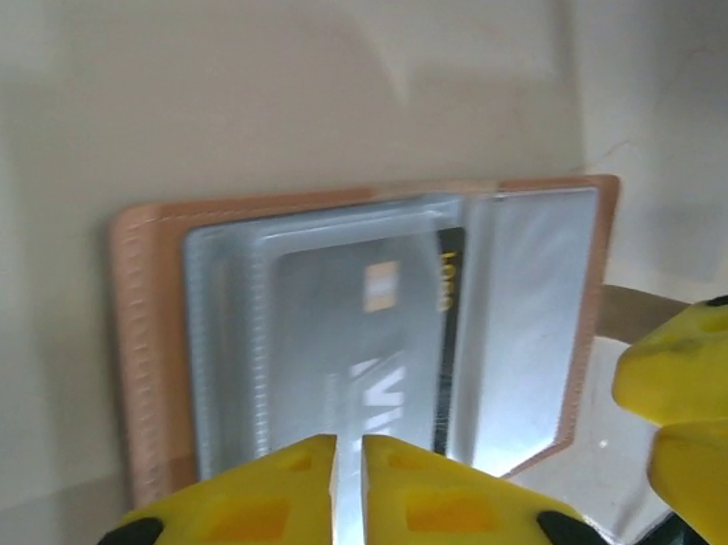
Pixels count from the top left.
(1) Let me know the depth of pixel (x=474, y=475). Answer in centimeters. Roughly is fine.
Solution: 7 centimeters
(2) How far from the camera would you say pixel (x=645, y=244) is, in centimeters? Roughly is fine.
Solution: 22 centimeters
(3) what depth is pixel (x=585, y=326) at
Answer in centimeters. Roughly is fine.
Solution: 19 centimeters
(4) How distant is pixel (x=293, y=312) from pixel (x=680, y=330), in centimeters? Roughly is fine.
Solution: 11 centimeters
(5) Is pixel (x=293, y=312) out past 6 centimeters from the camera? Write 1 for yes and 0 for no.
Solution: 1
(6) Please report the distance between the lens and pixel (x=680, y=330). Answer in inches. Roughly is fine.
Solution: 6 inches
